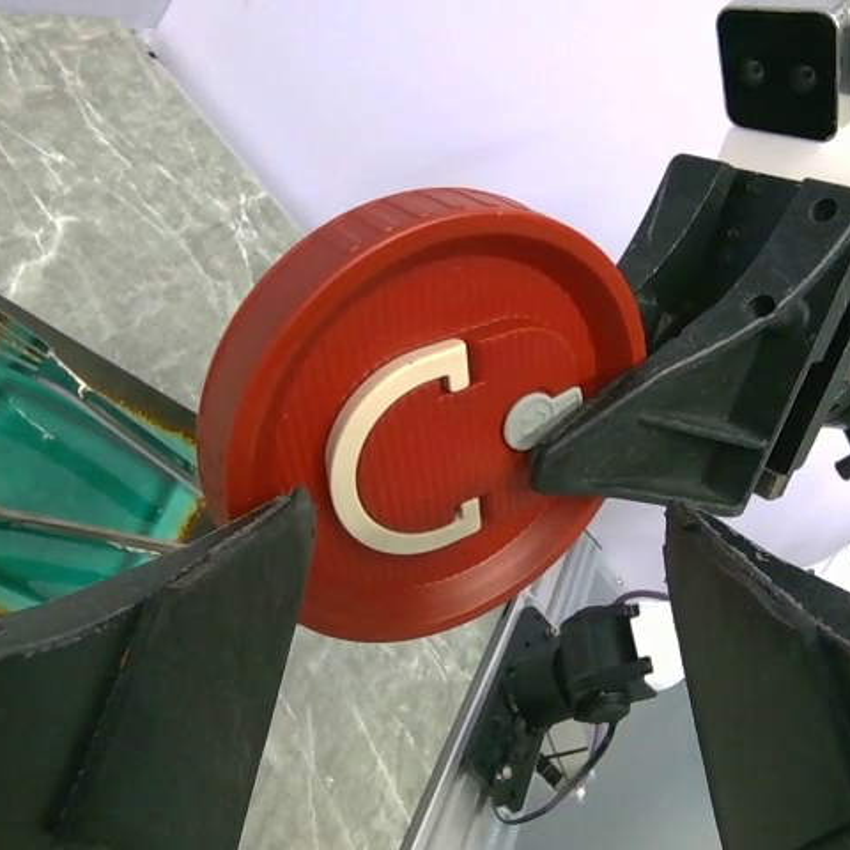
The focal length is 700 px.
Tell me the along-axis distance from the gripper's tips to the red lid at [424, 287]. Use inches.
1.4
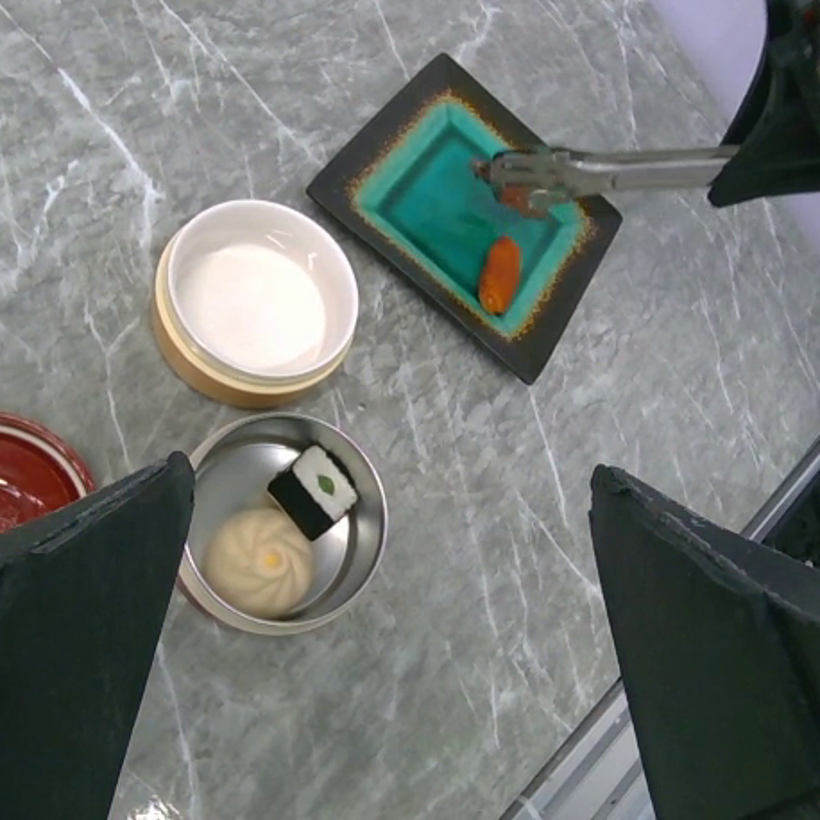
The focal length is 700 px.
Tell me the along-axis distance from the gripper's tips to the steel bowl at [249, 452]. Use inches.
5.7
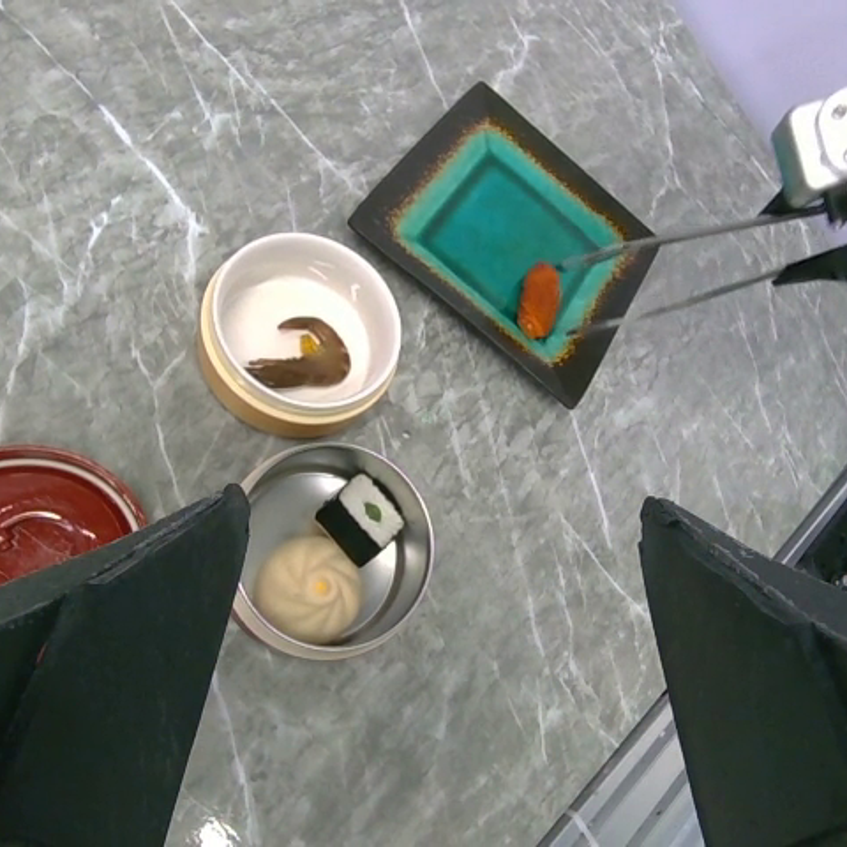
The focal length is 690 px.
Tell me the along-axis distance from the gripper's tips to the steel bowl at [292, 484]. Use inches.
5.7
